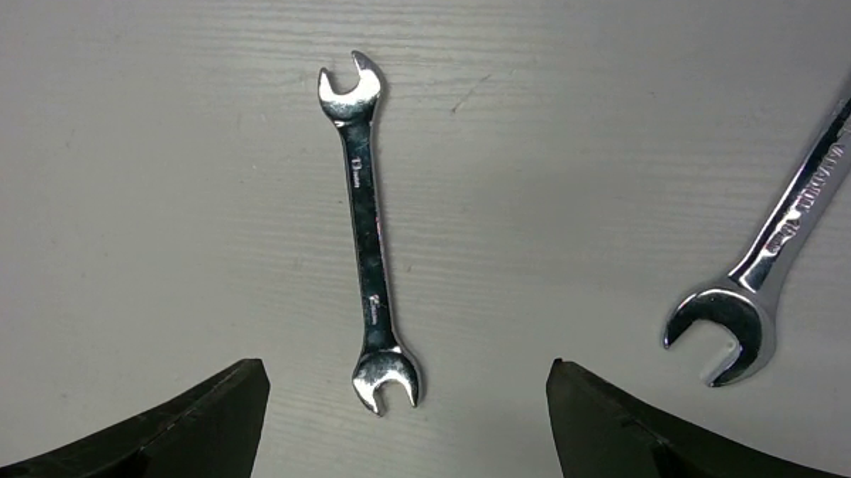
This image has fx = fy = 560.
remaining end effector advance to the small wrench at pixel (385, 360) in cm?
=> 5.9 cm
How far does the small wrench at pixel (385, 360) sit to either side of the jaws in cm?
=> 0.9 cm left
